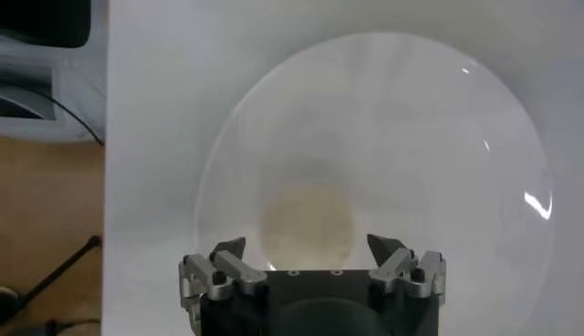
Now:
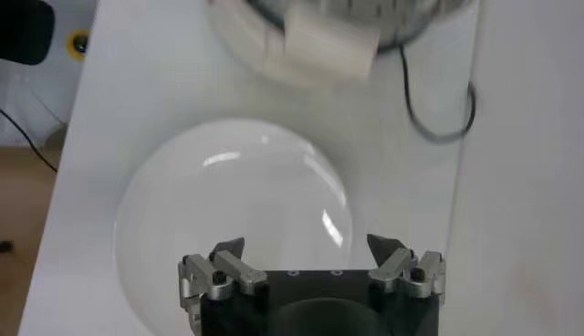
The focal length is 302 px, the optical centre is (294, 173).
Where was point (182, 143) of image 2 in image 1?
[275, 89]
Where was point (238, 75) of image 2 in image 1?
out of view
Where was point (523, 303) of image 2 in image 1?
out of view
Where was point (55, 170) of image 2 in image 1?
hidden
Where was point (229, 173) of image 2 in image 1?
[348, 129]
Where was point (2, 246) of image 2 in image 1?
[92, 240]
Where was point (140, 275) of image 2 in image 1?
hidden
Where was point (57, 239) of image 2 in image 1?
[123, 255]
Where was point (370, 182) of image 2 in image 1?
[563, 116]
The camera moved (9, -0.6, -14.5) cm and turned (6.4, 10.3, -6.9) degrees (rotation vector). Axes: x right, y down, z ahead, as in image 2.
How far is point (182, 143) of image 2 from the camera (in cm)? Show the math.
In image 1: (275, 89)
Lens distortion: small
Without the rotation = (275, 89) rotated by (-6.4, -10.3, 6.9) degrees = (229, 118)
Shift in x = 229 - 182 = 47 px
Pixels from centre = 229 - 294 = -65 px
Depth = (focal length * move right - pixels from centre * move ahead) / shift = (302 * 9 - (-65) * (-14.5)) / 47 = (2718 - 942.5) / 47 = 1775.5 / 47 = 37.8 cm
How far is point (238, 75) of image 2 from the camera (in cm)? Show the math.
In image 1: out of view, so can't triangulate
Depth: about 42.3 cm
